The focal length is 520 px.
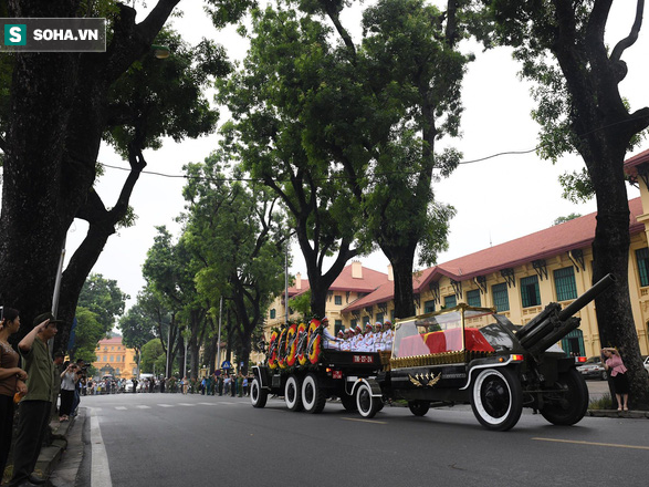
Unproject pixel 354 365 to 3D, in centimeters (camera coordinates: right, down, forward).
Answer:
(79, 320, 1354)

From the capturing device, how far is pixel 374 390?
38.8ft

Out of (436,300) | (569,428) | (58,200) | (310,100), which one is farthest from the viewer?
(436,300)

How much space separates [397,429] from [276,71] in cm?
1510

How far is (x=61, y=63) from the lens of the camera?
7.00 metres

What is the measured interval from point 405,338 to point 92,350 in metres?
70.4

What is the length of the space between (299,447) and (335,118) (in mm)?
12760

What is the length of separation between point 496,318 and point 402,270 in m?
7.31

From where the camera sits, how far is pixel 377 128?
17.7 metres

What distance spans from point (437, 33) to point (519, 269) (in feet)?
60.8

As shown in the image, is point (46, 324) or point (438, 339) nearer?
point (46, 324)

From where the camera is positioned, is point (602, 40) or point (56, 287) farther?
point (602, 40)

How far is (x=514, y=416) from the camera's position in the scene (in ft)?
27.1

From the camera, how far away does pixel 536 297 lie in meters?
31.6

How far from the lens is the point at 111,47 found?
1006 cm

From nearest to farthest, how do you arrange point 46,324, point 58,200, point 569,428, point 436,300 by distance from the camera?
1. point 46,324
2. point 58,200
3. point 569,428
4. point 436,300

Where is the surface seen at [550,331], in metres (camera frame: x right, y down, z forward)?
(4.02, 1.57, 9.12)

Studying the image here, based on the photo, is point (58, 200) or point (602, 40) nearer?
point (58, 200)

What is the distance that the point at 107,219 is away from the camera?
513 inches

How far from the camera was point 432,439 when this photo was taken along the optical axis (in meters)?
7.78

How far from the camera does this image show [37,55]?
6805 mm

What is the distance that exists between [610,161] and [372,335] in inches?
301

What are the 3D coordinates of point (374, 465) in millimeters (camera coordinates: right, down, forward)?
(577, 2565, 5973)
